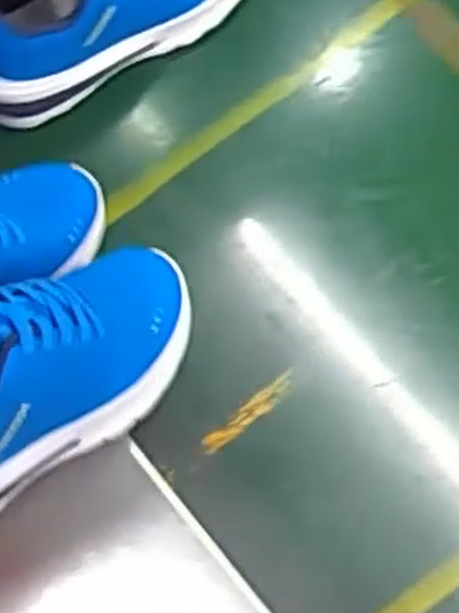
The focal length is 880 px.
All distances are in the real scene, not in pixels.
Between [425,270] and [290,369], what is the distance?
122mm

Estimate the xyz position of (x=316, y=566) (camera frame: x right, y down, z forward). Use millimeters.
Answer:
(56, 170, 577)

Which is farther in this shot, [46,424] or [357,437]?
[357,437]

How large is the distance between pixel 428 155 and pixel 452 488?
0.244 meters

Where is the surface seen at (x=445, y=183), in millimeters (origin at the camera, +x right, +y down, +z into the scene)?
(157, -89, 673)

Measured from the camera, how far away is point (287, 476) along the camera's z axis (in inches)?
23.65

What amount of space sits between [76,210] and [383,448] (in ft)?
0.868

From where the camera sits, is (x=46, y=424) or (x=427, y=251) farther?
(x=427, y=251)

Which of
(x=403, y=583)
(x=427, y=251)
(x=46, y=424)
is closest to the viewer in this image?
(x=46, y=424)

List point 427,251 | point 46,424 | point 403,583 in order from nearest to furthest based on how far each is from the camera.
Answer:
point 46,424 < point 403,583 < point 427,251

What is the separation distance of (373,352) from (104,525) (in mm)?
222

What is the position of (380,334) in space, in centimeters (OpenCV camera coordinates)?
(10.5, 2.1, 63.8)

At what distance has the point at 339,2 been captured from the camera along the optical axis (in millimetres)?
717

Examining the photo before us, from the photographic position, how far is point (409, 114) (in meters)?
0.686

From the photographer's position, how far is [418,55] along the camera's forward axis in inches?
27.21

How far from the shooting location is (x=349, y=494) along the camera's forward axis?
0.600 metres

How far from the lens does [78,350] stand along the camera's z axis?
48.3cm

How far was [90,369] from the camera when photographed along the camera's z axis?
1.605 feet

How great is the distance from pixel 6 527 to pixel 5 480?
0.117 m

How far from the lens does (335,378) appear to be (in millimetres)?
629

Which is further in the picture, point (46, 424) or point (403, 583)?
point (403, 583)

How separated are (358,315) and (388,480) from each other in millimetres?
118

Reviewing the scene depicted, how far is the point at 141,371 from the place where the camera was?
53.2 centimetres
